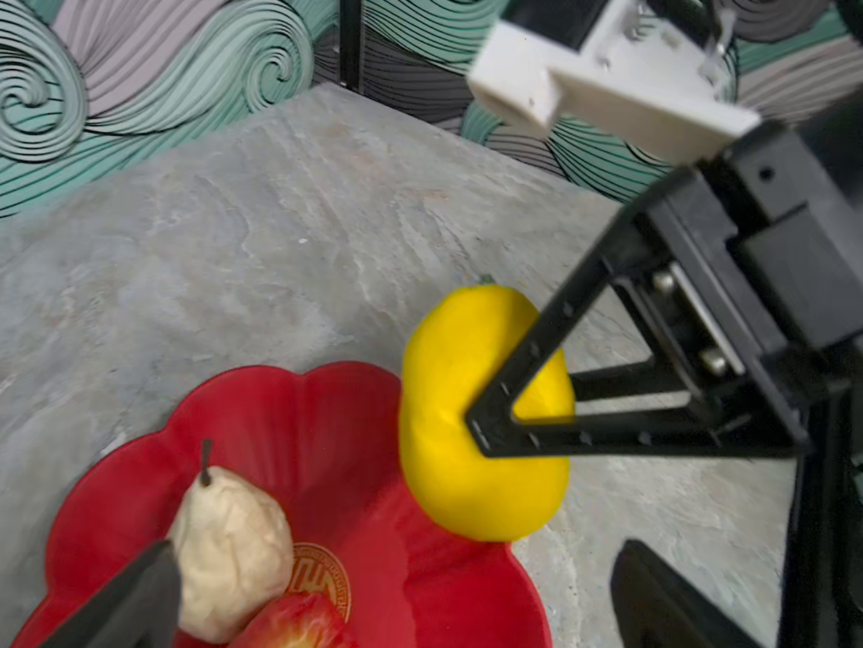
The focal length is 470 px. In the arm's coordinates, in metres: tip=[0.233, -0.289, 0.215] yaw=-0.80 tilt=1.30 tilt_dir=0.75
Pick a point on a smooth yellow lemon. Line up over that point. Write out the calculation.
Smooth yellow lemon: pixel (444, 379)
Spot straight below the gripper: below the image
Error right in the image ≈ 0.018 m
Error up in the image ≈ 0.055 m
Image right, in the arm's axes = (cos(yaw), sin(yaw)) = (cos(-0.80), sin(-0.80)) = (0.697, -0.717)
Image up, in the arm's axes = (-sin(yaw), cos(yaw)) = (0.717, 0.697)
Move = error right · image right + error up · image up = 0.018 · (0.697, -0.717) + 0.055 · (0.717, 0.697) = (0.052, 0.025) m
Target = tip + move = (0.233, -0.289) + (0.052, 0.025) = (0.285, -0.264) m
Length of the move = √(0.052² + 0.025²) = 0.058 m
Already lined up (within 0.02 m)? 0.058 ≥ 0.02, so no
